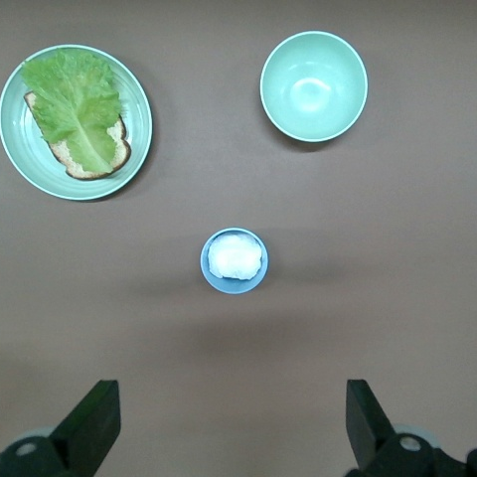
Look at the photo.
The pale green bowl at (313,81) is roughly 5 in across.
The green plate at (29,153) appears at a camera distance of 20 in.
